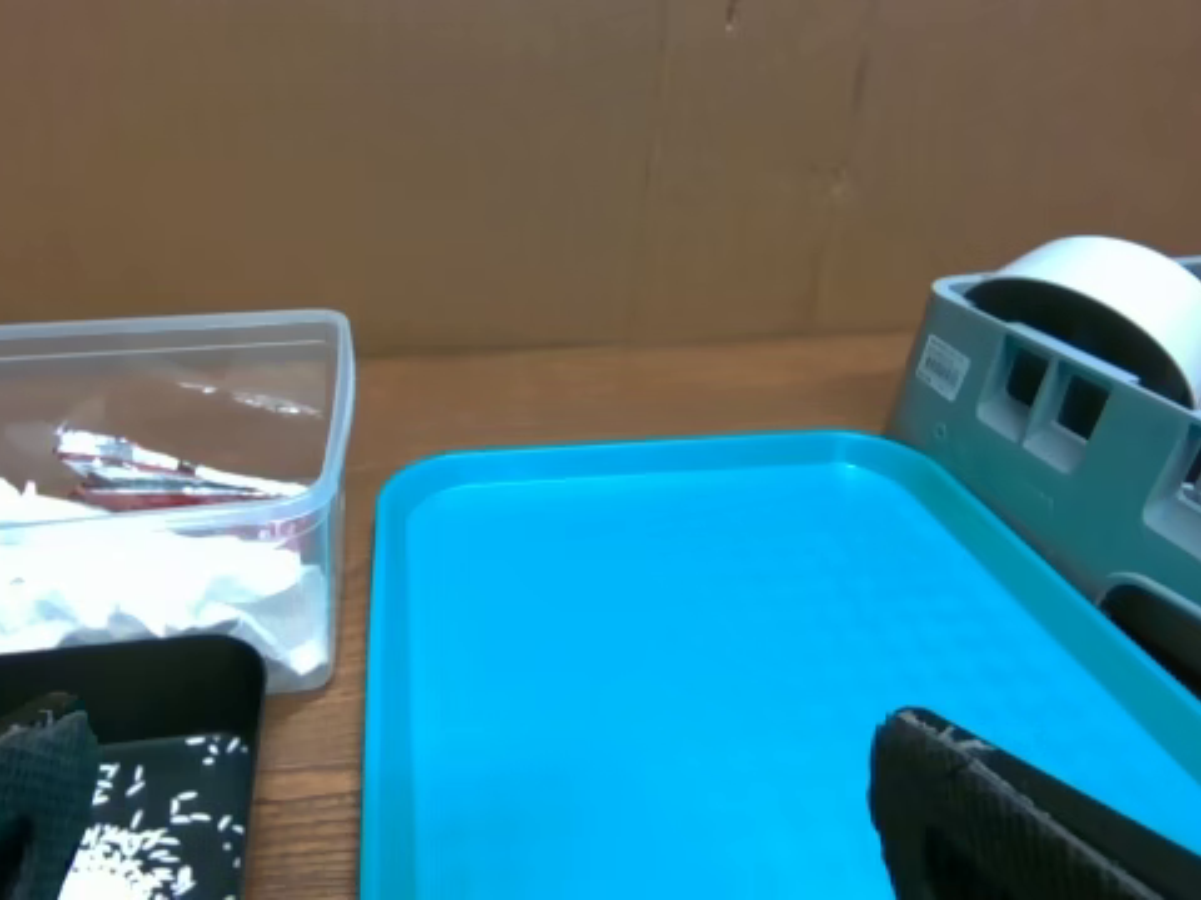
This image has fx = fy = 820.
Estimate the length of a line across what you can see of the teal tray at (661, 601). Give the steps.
Real size ≈ 30.7 cm
Edge pixels: (369, 666), (1157, 666)
Apparent size = 1157 - 369 = 788 px
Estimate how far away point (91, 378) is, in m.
0.420
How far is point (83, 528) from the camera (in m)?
0.262
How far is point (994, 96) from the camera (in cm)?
56.7
